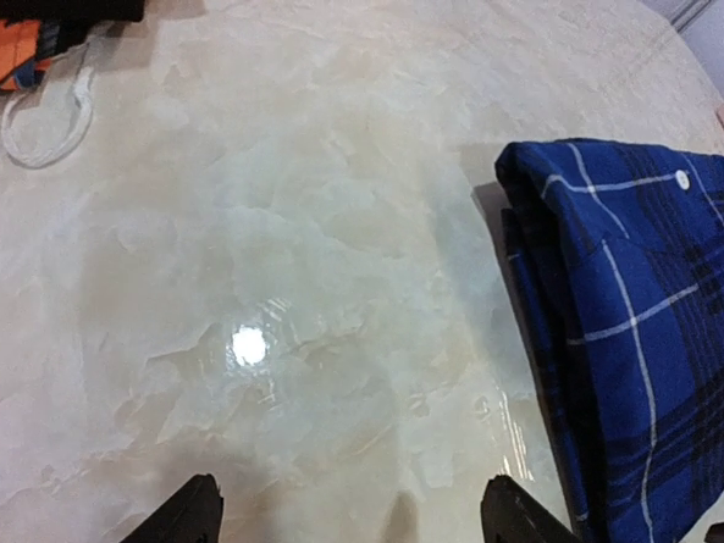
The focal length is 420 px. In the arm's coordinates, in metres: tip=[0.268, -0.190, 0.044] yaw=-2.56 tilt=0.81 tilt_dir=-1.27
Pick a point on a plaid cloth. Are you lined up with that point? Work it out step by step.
Plaid cloth: pixel (625, 232)
Going straight down, the gripper lands at: (315, 480)
Gap right in the image ≈ 0.132 m
Gap up in the image ≈ 0.097 m
Image right, in the arm's axes = (cos(yaw), sin(yaw)) = (cos(-2.56), sin(-2.56)) = (-0.836, -0.549)
Image up, in the arm's axes = (-sin(yaw), cos(yaw)) = (0.549, -0.836)
Move = gap right * image right + gap up * image up = 0.132 * (-0.836, -0.549) + 0.097 * (0.549, -0.836) = (-0.057, -0.154) m
Target = tip + move = (0.268, -0.190) + (-0.057, -0.154) = (0.211, -0.344) m
Length of the move = sqrt((-0.057)^2 + (-0.154)^2) = 0.164 m
Lined up (within 0.02 m)? 0.164 >= 0.02, so no
